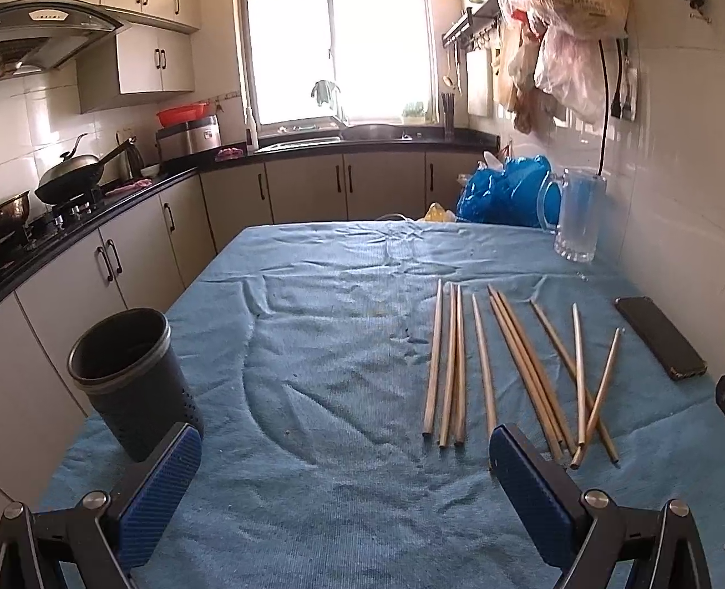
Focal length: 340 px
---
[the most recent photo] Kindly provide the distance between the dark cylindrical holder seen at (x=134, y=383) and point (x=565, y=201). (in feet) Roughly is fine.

2 ft.

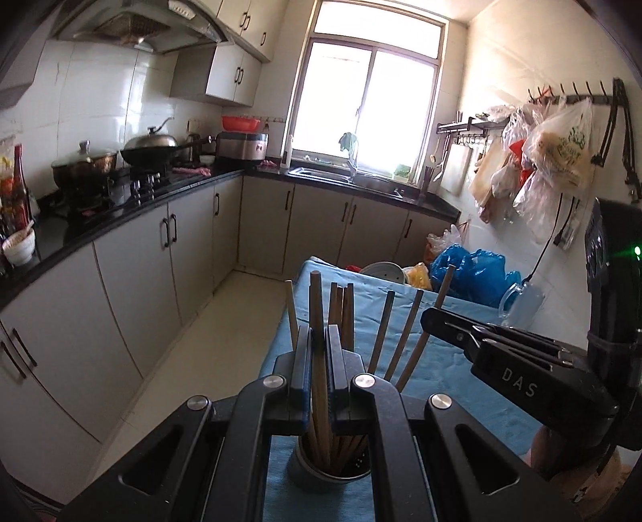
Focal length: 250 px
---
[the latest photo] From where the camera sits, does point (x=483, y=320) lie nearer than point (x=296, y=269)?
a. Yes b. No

a

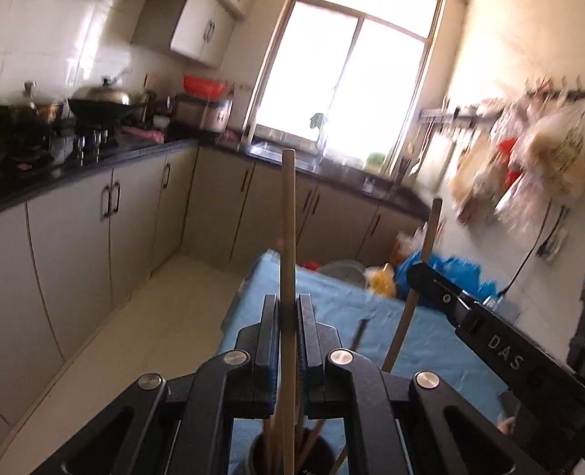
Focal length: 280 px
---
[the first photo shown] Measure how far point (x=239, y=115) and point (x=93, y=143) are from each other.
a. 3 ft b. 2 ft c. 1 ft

a

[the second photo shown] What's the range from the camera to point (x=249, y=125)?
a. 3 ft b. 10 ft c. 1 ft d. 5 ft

d

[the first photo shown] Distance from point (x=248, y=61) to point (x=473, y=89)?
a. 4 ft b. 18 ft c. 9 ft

a

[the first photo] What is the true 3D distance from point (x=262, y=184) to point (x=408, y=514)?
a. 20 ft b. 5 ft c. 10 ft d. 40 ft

b

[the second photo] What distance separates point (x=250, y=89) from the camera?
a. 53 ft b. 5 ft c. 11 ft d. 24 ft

b

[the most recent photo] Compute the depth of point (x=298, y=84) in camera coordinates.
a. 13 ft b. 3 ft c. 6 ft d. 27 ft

c

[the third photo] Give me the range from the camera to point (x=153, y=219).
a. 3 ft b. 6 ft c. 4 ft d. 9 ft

c

